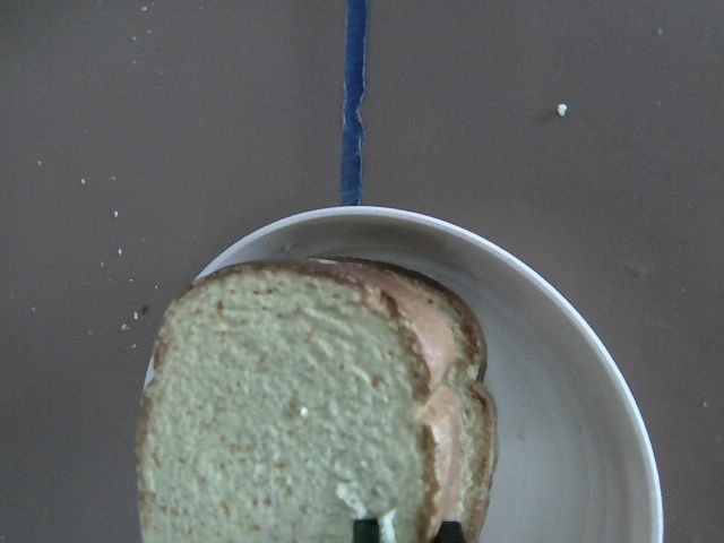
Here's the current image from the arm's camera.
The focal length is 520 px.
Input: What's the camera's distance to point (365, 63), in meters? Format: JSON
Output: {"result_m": 0.211}
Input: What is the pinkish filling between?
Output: The pinkish filling is between two slices of bread.
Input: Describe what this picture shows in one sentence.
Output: A sandwich made with sliced bread and a pinkish filling sits in a round white dish, with a strip of blue tape and some crumbs on the surface around it.
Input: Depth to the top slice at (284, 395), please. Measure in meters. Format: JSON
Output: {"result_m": 0.162}
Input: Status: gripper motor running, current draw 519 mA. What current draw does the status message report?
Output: The reported current draw is 519 mA.
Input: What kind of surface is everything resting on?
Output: A dark greyish-brown flat surface
